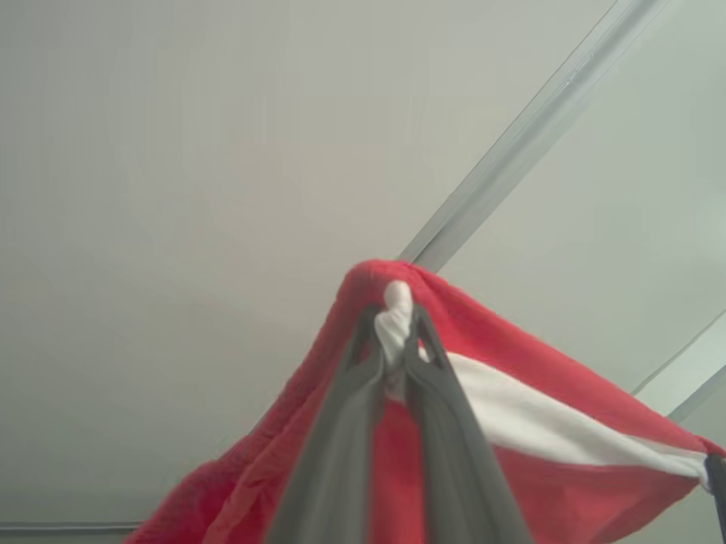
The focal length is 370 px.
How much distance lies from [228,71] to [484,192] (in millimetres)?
319

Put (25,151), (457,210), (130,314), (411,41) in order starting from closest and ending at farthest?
(25,151) < (411,41) < (130,314) < (457,210)

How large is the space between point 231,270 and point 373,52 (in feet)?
0.883

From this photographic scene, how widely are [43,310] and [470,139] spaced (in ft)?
1.573

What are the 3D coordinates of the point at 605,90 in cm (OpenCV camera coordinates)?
(30.5, -23.0, 44.5)

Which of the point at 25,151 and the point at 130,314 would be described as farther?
the point at 130,314

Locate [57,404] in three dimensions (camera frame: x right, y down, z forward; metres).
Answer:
(-0.345, 0.151, 0.438)

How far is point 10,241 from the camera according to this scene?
33.5 cm

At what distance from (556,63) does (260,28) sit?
1.059 feet

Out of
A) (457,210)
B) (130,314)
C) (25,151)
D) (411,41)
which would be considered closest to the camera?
(25,151)

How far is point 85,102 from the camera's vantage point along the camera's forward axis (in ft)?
0.996

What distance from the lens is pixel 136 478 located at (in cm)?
55.7

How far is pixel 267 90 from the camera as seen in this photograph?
1.131 ft

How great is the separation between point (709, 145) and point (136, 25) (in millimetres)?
804

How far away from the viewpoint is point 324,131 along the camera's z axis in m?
0.386

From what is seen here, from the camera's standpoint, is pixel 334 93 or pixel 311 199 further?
pixel 311 199

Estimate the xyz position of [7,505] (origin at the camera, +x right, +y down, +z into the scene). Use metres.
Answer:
(-0.454, 0.299, 0.479)

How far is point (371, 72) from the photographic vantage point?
1.191ft

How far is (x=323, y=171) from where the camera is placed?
0.412 m

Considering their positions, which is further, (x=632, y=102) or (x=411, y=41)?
(x=632, y=102)

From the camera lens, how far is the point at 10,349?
384mm

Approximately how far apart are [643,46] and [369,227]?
1.315 feet

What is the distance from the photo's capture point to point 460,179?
46.7 centimetres
